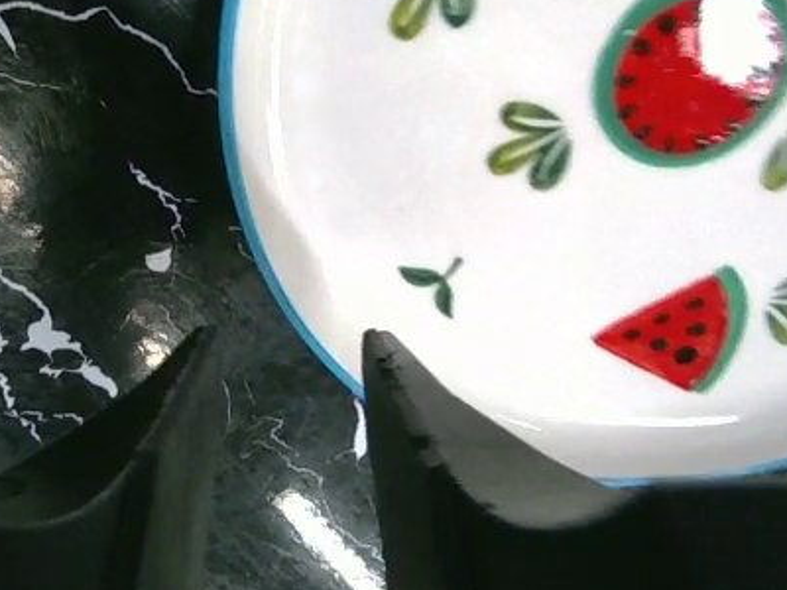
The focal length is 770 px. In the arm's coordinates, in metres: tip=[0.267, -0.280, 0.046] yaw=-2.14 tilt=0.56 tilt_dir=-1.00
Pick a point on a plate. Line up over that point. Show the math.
Plate: pixel (577, 105)
Spot straight below the gripper: (269, 291)
Gap right in the picture ≈ 0.063 m
Gap up in the picture ≈ 0.042 m
Picture right, in the arm's axes = (cos(yaw), sin(yaw)) = (cos(-2.14), sin(-2.14)) = (-0.539, -0.842)
Picture up, in the arm's axes = (-sin(yaw), cos(yaw)) = (0.842, -0.539)
Move = gap right · picture right + gap up · picture up = 0.063 · (-0.539, -0.842) + 0.042 · (0.842, -0.539) = (0.001, -0.076) m
New position = tip + move = (0.267, -0.280) + (0.001, -0.076) = (0.268, -0.356) m
Distance to move = √(0.001² + (-0.076)²) = 0.076 m
Lined up already (within 0.02 m)? 0.076 ≥ 0.02, so no
